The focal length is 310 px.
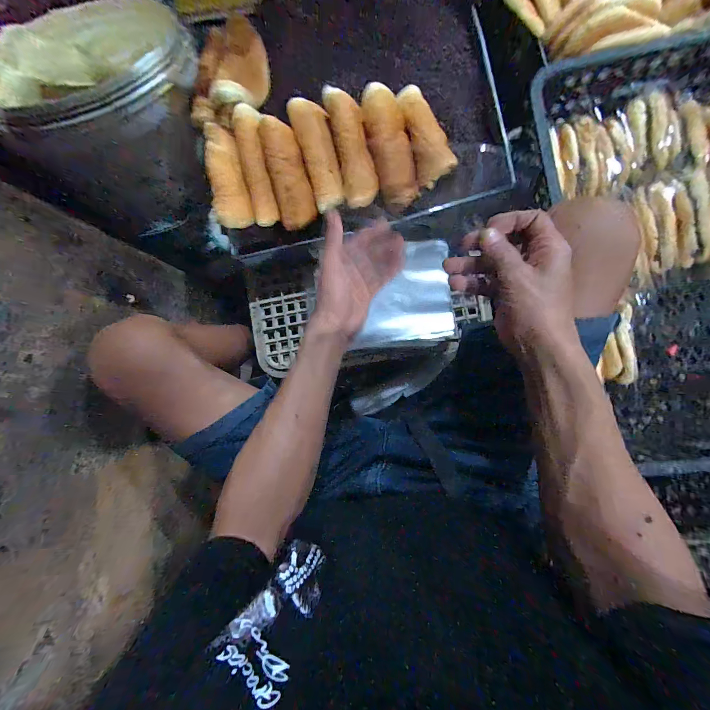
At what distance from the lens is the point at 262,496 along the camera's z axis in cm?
28.8

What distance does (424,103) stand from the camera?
423mm

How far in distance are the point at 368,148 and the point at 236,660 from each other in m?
0.539

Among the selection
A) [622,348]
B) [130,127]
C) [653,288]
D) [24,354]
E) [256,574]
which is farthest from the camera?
[653,288]

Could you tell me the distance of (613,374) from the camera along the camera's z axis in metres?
0.482

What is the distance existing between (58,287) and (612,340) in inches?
29.08

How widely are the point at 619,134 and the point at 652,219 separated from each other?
150mm

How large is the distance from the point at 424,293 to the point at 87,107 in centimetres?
50.2

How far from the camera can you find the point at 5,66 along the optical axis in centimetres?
43.9

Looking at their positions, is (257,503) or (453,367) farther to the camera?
(453,367)

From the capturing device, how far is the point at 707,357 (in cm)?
53.9

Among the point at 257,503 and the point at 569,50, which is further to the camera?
the point at 569,50

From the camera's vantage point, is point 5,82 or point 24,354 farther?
point 5,82

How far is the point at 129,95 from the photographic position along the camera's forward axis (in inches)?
15.90

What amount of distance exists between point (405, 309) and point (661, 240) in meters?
0.427

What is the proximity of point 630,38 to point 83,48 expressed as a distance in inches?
35.13

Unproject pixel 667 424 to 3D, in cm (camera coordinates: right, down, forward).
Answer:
(54.3, 12.2, 53.9)

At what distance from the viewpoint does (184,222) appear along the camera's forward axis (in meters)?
0.532

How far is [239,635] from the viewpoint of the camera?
0.593 ft

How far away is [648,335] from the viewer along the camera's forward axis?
55.8cm

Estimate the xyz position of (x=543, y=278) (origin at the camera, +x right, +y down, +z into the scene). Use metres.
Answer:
(0.153, -0.062, 0.251)

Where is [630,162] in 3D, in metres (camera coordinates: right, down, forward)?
(0.449, -0.314, 0.505)

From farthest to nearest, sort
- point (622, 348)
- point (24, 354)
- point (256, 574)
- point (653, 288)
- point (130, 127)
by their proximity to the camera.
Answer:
1. point (653, 288)
2. point (622, 348)
3. point (130, 127)
4. point (24, 354)
5. point (256, 574)
